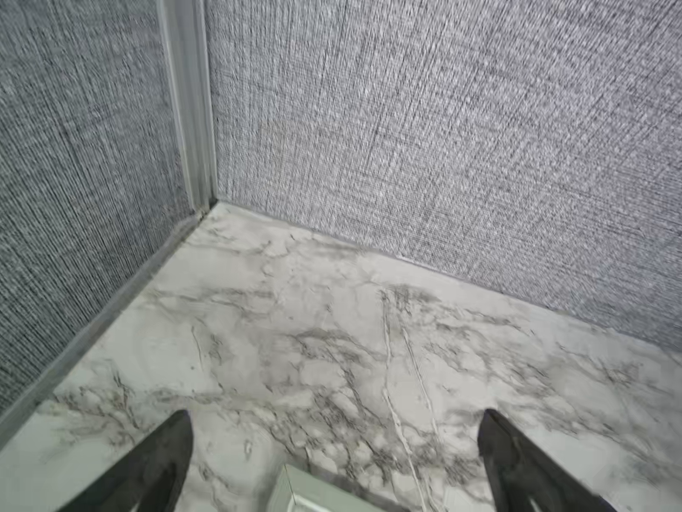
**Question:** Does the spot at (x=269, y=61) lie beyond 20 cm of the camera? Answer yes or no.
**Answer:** yes

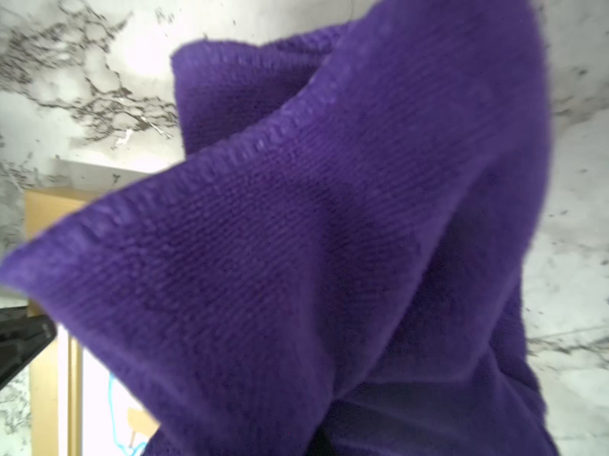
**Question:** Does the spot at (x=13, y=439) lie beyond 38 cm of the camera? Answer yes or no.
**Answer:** no

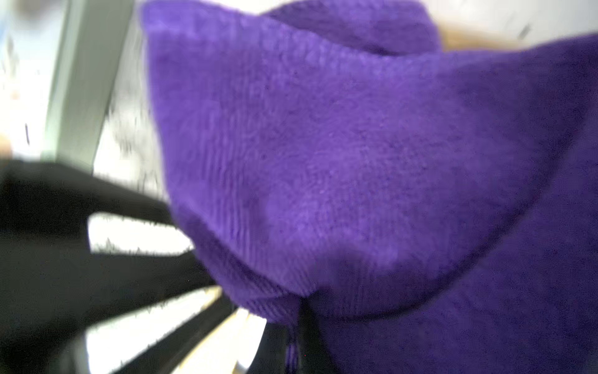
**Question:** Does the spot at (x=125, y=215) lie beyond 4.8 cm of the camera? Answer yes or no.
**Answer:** yes

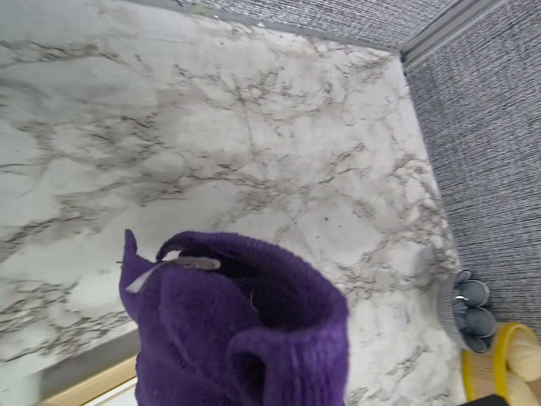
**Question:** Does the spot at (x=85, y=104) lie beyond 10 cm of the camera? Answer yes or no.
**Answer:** yes

